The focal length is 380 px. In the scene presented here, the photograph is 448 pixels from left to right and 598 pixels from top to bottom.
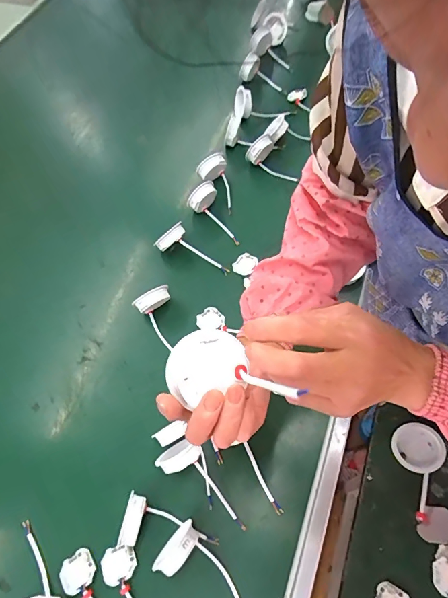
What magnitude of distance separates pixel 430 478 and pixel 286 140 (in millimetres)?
744

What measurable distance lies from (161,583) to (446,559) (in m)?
0.387

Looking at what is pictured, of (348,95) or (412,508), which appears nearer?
(348,95)

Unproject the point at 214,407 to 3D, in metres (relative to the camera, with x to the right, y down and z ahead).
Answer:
(-0.007, 0.086, 0.297)

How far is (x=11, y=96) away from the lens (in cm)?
138.8

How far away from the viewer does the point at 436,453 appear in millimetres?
542

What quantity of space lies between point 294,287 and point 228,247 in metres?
0.387

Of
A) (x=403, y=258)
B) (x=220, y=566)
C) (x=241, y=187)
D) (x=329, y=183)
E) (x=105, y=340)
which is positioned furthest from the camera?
(x=241, y=187)

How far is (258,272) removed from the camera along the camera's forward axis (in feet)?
1.517

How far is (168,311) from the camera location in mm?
723

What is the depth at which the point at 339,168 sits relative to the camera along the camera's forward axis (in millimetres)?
379

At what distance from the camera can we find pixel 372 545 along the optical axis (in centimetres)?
51.1

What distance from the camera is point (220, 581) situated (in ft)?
1.633

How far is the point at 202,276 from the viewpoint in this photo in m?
0.752

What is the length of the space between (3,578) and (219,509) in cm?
32.7

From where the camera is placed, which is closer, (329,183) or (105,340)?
(329,183)

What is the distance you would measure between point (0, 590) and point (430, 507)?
0.624m

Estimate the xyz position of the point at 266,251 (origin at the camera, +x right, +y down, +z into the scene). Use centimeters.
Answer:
(10.8, -11.7, 95.1)

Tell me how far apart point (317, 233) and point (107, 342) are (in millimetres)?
457

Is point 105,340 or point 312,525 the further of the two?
point 105,340

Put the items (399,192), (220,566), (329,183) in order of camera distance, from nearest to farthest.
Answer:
(399,192) → (329,183) → (220,566)

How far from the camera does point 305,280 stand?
1.412 ft

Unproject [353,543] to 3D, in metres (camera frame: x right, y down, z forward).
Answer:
(0.186, 0.352, 0.517)
